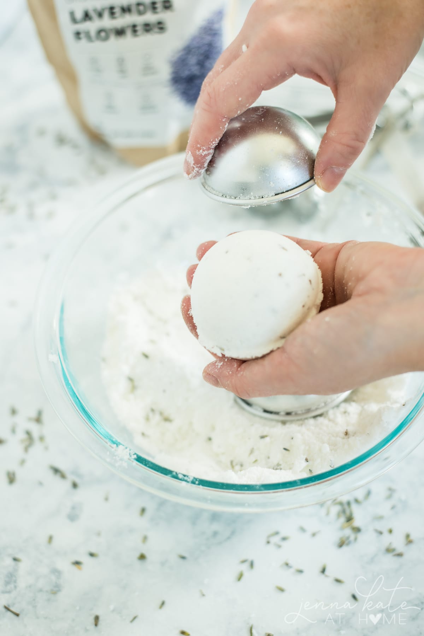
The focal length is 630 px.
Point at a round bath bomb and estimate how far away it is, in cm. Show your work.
Position in the image: (253, 294)
Edge pixels: (199, 338), (304, 250)
Span in pixels = sqrt((304 - 199)**2 + (338 - 250)**2) = 137 px
Actual span ~ 6.5 cm
Distance from the camera = focal length * actual span / span in pixels = 630 * 6.5 / 137 = 29.9 cm
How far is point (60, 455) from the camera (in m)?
0.370
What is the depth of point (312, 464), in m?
0.320
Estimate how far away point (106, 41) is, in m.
0.412
